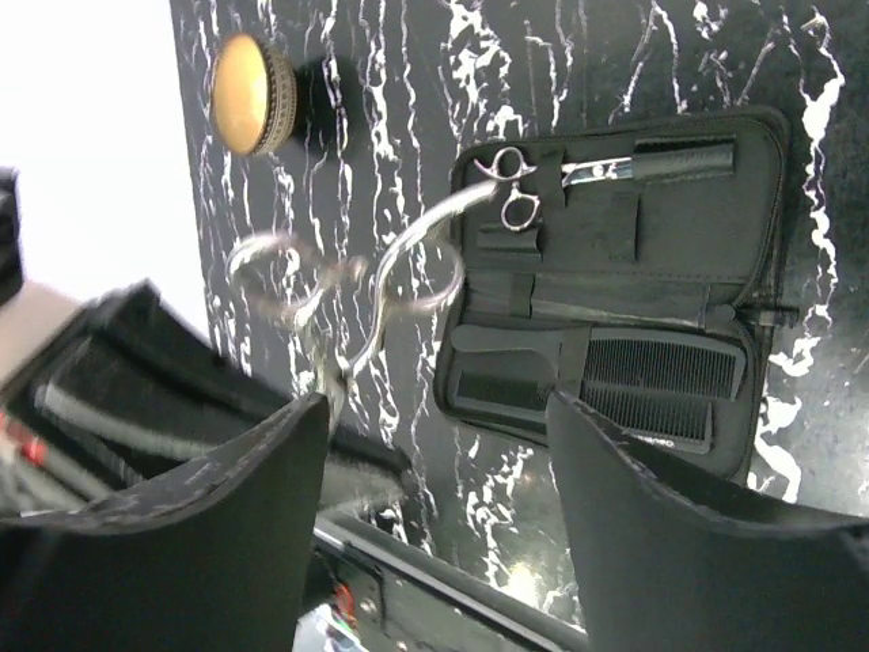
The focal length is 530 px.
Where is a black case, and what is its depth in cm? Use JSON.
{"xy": [656, 275], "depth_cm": 31.8}
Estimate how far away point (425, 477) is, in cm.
50.0
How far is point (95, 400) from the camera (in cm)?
16.6
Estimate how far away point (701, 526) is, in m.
0.066
